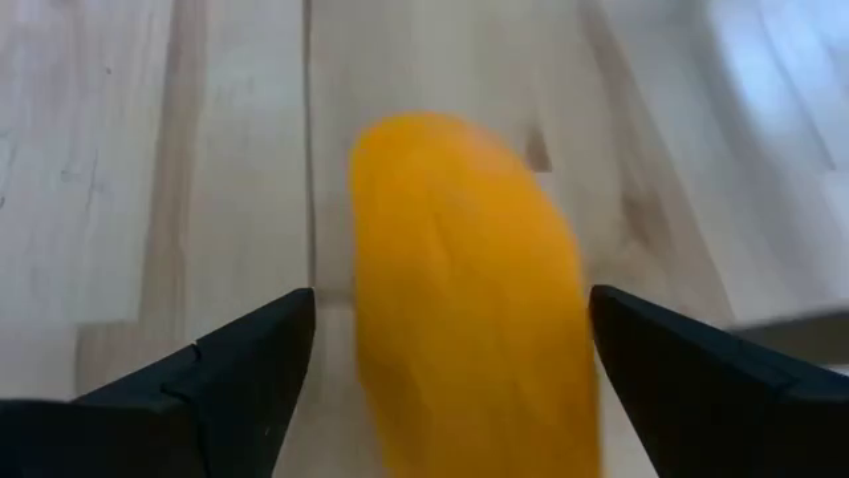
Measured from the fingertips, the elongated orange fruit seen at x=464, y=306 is 0.02 m away.
